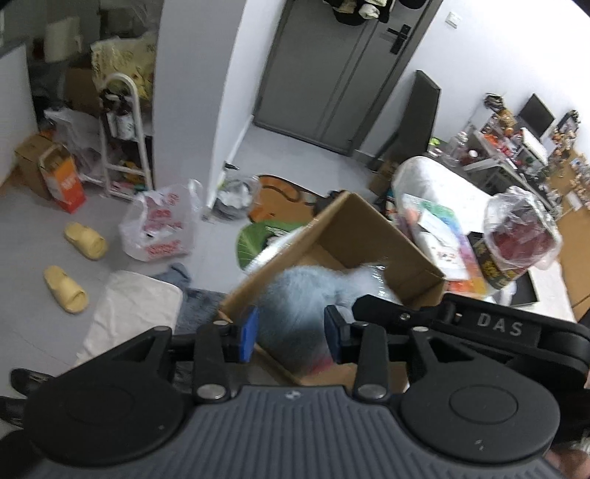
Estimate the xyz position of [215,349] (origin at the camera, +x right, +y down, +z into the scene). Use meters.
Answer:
(-0.024, 0.033, 0.080)

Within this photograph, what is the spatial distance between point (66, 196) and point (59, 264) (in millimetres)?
298

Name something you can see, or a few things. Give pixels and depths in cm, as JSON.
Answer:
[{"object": "printed plastic bag", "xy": [159, 224], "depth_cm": 94.3}, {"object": "box", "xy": [353, 220], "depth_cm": 31.7}, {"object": "white cushion", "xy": [136, 306], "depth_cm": 86.6}]

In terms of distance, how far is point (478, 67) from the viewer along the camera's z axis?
1156 mm

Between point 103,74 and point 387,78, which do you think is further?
point 387,78

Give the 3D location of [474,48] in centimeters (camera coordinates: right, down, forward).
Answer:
(112.6, -122.2, 106.3)

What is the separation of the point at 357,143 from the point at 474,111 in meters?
0.91

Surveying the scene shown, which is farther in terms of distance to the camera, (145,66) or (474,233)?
(474,233)

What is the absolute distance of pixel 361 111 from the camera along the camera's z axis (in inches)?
63.64

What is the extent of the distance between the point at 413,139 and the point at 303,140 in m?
0.77

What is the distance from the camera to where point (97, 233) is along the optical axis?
3.203 feet

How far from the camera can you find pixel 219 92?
0.73m

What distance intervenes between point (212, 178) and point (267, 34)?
76.7 cm

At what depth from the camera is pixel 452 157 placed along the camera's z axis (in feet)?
4.60

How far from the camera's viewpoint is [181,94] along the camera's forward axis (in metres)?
0.73

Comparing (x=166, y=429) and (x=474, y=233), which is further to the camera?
(x=474, y=233)

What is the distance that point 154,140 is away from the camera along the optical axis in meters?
0.87

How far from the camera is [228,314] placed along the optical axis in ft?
0.64
